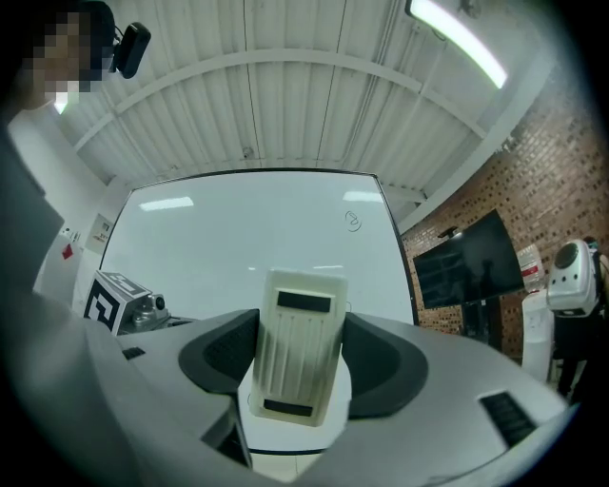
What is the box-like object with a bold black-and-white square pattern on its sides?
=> It is a box or cube printed with fiducial-style markers.
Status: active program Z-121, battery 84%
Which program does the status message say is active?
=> Program Z-121
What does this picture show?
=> A fisheye view from a gripper holding a cream ribbed plastic object in front of a large whiteboard, in a room with a white ribbed ceiling and a brick wall.
Could you tell me how far apart the cream ribbed plastic eraser at x=299, y=356 and point x=361, y=275 really are? Tell me briefly.
=> Estimated: 31.4 cm.
Determine whether the cream ribbed plastic eraser at x=299, y=356 or point x=182, y=154 is closer to the camera. Use a full sentence.
=> It looks like the cream ribbed plastic eraser at x=299, y=356 is nearer.
At what distance from the camera does point x=322, y=321 appear? Tell me briefly.
=> About 8.2 cm from the camera.
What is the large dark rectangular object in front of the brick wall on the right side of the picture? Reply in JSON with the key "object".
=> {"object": "flat-screen monitor or TV"}
